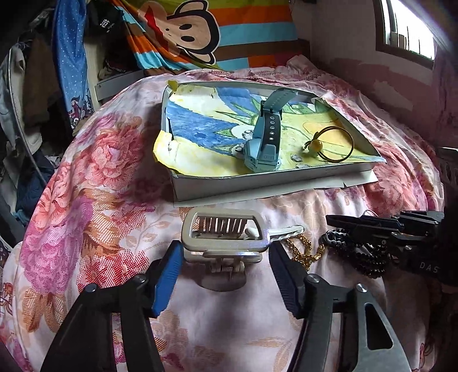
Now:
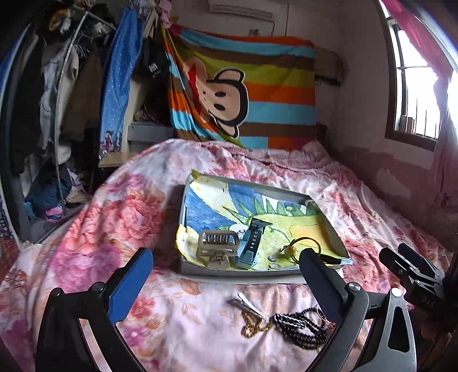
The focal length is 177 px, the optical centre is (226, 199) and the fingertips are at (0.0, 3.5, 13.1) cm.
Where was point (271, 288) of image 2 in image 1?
[309, 195]
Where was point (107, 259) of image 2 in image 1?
[78, 216]
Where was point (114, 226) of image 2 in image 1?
[84, 174]
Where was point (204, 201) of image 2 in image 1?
[190, 109]
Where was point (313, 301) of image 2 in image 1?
[358, 209]
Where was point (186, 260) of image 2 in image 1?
[180, 174]
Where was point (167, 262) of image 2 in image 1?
[157, 192]
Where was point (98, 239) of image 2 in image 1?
[69, 199]
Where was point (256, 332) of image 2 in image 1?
[309, 264]
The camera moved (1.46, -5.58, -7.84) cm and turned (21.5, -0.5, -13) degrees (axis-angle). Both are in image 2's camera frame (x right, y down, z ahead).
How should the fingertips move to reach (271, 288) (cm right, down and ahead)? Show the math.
In image 1: (309, 195)
Lens distortion: noticeable, but triangulation still works here
Without the rotation = (309, 195) rotated by (-21.5, 0.5, 13) degrees = (309, 285)
Parallax in x = 309 - 271 = 38 px
Pixels from centre = 309 - 226 = 83 px
Depth = (focal length * move right - pixels from centre * move ahead) / parallax = (177 * 1.46 - 83 * (-7.84)) / 38 = (258.42 - (-650.72)) / 38 = 909.14 / 38 = 23.9 cm
Right of the camera: about 6.9 cm
Down from the camera: about 13.5 cm
Offset = (right, down, depth) - fingertips = (6.9, 13.5, 23.9) - (0.0, 3.5, 13.1) = (6.9, 10.0, 10.8) cm
Is that point where the fingertips would close? no
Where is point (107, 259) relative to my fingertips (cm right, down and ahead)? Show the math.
In image 1: (78, 216)
Lens distortion: too large to triangulate
Depth: about 20.7 cm
Right of the camera: about -17.5 cm
Down from the camera: about 8.8 cm
Offset = (right, down, depth) - fingertips = (-17.5, 8.8, 20.7) - (0.0, 3.5, 13.1) = (-17.5, 5.3, 7.6) cm
Is that point where the fingertips would close? no
